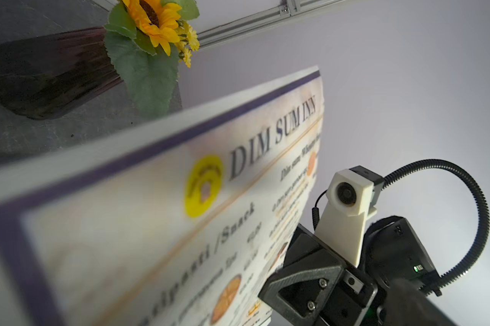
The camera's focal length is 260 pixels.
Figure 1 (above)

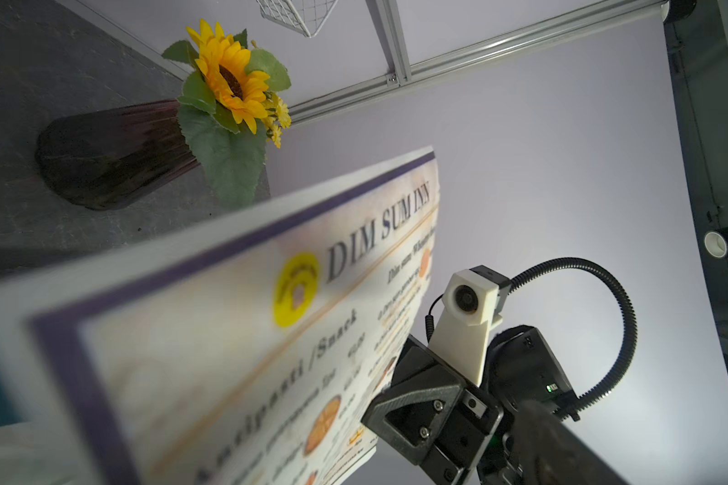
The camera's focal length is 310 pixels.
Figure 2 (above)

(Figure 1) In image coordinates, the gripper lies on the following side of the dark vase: right.
